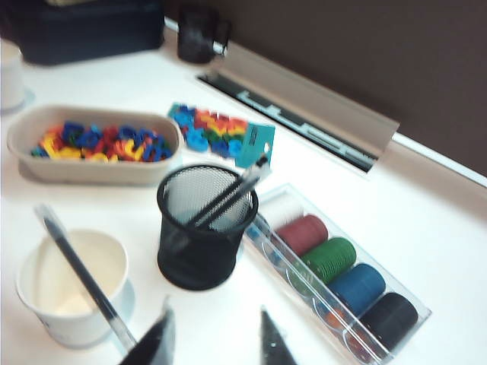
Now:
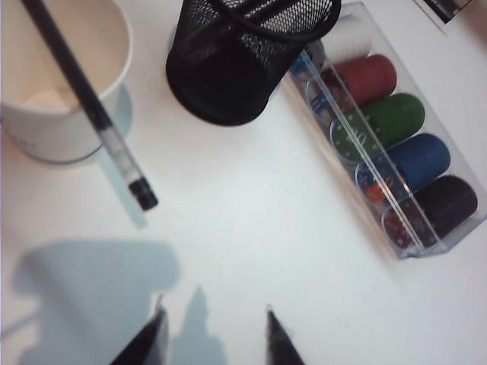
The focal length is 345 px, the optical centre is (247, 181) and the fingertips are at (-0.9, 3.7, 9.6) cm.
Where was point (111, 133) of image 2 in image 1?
[117, 320]
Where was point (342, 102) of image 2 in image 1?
[287, 255]
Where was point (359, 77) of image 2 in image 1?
[296, 234]
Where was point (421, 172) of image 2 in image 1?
[361, 295]
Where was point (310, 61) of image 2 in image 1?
[260, 230]
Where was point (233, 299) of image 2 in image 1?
out of view
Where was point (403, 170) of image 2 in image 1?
[345, 298]
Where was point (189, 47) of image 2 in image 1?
[170, 242]
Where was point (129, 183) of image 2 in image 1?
[129, 351]
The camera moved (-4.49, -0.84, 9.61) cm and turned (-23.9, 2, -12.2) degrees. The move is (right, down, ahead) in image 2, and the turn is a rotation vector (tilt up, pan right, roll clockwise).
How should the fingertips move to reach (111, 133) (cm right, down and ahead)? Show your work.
In image 1: (117, 320)
Lens distortion: small, but the shift is too small to rely on once the turn is undone
Estimated depth ≈ 13.3 cm
Right of the camera = (x − centre x) × depth / focal length = (111 − 247) × 13.3 / 345 = -5.2 cm
Down from the camera = (y − centre y) × depth / focal length = (133 − 181) × 13.3 / 345 = -1.9 cm
Offset = (right, down, depth) − fingertips = (-5.2, -1.9, 13.3) − (-0.9, 3.7, 9.6) = (-4.3, -5.6, 3.7) cm
Between the fingers? no
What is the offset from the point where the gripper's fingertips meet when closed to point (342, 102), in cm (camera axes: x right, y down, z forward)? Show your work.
In image 1: (287, 255)
Lens distortion: small
With the camera's turn undone = (287, 255) rotated by (23.9, -2, 12.2) degrees = (274, 116)
Disparity in x = 274 − 342 = -68 px
Pixels from centre = 274 − 247 = 27 px
Depth = (focal length × move right − pixels from centre × move ahead) / disparity = (345 × (-4.49) − 27 × 9.61) / (-68) = (-1549.05 − 259.47) / (-68) = -1808.52 / (-68) = 26.6 cm
Right of the camera = (x − centre x) × depth / focal length = (342 − 247) × 26.6 / 345 = 7.3 cm
Down from the camera = (y − centre y) × depth / focal length = (102 − 181) × 26.6 / 345 = -6.1 cm
Offset = (right, down, depth) − fingertips = (7.3, -6.1, 26.6) − (-0.9, 3.7, 9.6) = (8.2, -9.8, 17.0) cm
Between the fingers? no
